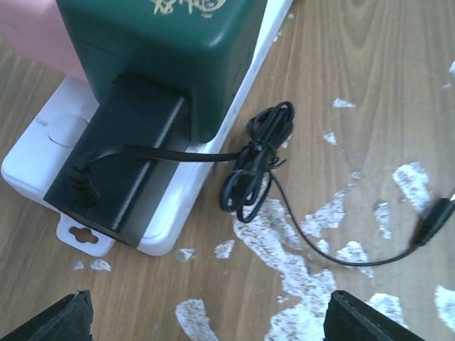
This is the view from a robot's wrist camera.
**Question:** Sweeping the black plug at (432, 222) farther from the green block at (188, 39): fingers go on which side of the black plug, left or right, in the camera view?
[A] right [B] left
**Answer:** B

**Question:** If this were one lens of a stereo pair, which would show the larger disparity between left and right images: the black plug or the green block at (188, 39)?
[A] the green block [B] the black plug
**Answer:** A

**Question:** Which would a lidar pulse from the camera bounce back from sooner: the green block at (188, 39) or the black plug?
[A] the black plug [B] the green block
**Answer:** B

**Question:** From the camera's viewpoint, would 'go right of the white push button at (68, 127)' be a good hint for finding the black plug?
[A] yes [B] no
**Answer:** A

**Question:** To slide the green block at (188, 39) toward the white push button at (68, 127), which way do I push it, right or left, from the camera's view?
[A] left [B] right
**Answer:** A

